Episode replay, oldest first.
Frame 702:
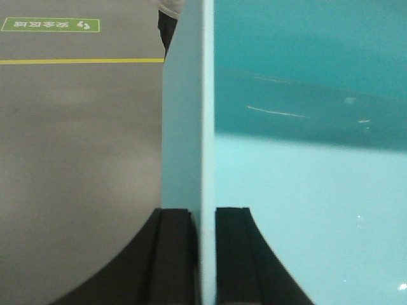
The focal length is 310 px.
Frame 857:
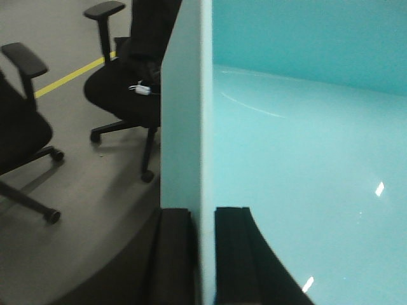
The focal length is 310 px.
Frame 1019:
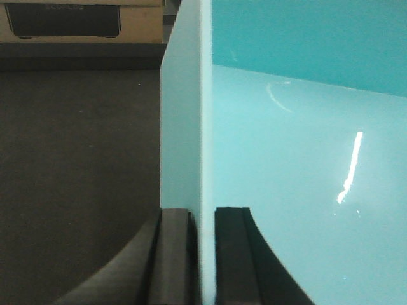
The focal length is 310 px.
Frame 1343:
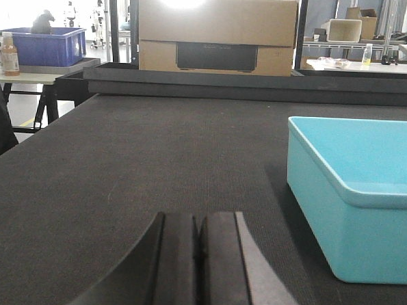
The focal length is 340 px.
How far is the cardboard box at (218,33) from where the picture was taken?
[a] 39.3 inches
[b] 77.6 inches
a
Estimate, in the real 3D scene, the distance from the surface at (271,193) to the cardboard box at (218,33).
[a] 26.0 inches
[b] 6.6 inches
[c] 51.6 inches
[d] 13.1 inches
a
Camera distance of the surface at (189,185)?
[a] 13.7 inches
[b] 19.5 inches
b
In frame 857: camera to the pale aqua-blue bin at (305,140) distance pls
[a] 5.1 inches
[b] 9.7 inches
b
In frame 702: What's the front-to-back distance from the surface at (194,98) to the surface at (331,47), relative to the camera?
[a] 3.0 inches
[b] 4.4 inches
b
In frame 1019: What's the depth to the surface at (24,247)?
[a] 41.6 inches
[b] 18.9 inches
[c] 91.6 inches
b
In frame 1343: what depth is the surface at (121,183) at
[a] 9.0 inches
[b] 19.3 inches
b
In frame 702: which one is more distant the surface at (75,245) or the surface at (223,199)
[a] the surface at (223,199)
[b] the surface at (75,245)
b
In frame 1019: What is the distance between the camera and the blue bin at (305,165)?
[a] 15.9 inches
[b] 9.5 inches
b
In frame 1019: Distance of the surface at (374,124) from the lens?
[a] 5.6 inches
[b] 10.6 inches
b
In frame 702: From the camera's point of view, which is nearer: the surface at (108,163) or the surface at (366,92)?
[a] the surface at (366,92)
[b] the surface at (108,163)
a
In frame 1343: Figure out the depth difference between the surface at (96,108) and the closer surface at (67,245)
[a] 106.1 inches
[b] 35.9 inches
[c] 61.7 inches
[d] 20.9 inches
d
